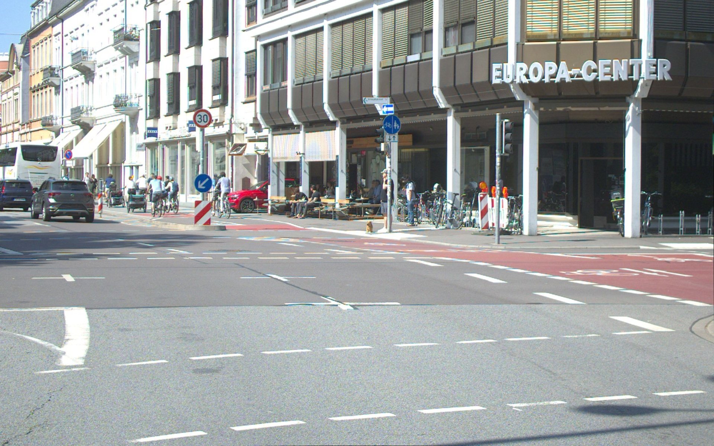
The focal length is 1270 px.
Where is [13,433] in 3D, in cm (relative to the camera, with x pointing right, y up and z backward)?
(-217, -136, -811)

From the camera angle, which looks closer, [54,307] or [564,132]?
[54,307]

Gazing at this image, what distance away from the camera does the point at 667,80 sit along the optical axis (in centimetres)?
3375

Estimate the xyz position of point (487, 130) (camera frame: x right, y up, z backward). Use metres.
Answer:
(4.57, 3.01, -43.71)

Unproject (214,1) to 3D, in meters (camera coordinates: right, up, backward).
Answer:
(-7.00, 10.78, -63.69)

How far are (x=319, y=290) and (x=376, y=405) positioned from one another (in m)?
8.15

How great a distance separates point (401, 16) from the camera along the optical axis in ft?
140

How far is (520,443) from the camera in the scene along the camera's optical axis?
7.88 meters

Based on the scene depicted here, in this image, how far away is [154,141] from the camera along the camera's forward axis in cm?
7574

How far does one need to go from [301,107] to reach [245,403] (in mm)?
42764

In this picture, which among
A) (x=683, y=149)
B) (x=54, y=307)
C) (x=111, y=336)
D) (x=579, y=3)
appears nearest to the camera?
(x=111, y=336)

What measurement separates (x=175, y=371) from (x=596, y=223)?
2922 centimetres

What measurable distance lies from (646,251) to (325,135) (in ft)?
80.2

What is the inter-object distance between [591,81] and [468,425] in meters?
26.7

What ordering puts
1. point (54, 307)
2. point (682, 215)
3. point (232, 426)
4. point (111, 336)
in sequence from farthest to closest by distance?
point (682, 215), point (54, 307), point (111, 336), point (232, 426)

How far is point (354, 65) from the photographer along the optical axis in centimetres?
4660

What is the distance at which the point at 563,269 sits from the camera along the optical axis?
2173cm

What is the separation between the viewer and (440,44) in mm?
40078

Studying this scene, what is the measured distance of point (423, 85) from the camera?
4078 cm

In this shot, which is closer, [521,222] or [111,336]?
[111,336]

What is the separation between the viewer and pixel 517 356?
11.8 metres

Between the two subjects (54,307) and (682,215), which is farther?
(682,215)

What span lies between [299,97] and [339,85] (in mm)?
4054
